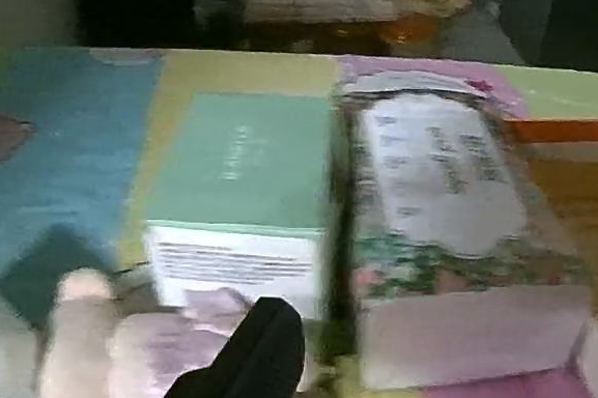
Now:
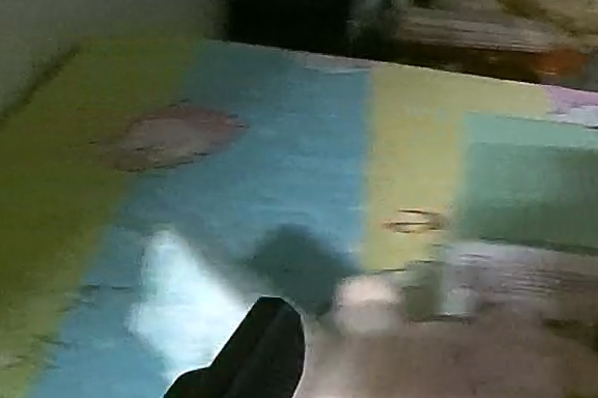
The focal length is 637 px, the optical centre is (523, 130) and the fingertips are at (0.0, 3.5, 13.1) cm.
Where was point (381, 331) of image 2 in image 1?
[86, 327]
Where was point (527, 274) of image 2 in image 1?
[223, 260]
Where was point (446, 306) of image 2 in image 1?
[164, 297]
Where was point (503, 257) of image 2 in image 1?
[199, 243]
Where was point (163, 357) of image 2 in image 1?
out of view
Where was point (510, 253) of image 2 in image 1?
[197, 239]
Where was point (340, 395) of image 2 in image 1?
[55, 394]
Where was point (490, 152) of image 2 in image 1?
[202, 133]
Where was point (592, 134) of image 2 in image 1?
[331, 103]
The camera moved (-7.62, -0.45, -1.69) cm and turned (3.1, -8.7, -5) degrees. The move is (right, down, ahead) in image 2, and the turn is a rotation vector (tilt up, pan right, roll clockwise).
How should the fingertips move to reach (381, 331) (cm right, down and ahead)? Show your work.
In image 1: (86, 327)
Lens distortion: too large to triangulate
Estimated depth ~ 20.1 cm
Right of the camera ~ -4.7 cm
Down from the camera ~ 6.7 cm
From the fingertips = (right, down, depth) - fingertips = (-4.7, 6.7, 20.1) - (0.0, 3.5, 13.1) = (-4.7, 3.2, 7.0) cm
Would the fingertips close on that exact spot? no
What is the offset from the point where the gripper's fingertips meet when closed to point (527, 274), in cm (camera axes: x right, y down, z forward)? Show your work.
In image 1: (223, 260)
Lens distortion: too large to triangulate
Estimated depth ~ 22.1 cm
Right of the camera = (x - centre x) * depth / focal length = (527 - 523) * 22.1 / 637 = 0.1 cm
Down from the camera = (y - centre y) * depth / focal length = (274 - 130) * 22.1 / 637 = 5.0 cm
From the fingertips = (right, down, depth) - fingertips = (0.1, 5.0, 22.1) - (0.0, 3.5, 13.1) = (0.1, 1.5, 9.0) cm
Would the fingertips close on that exact spot? no
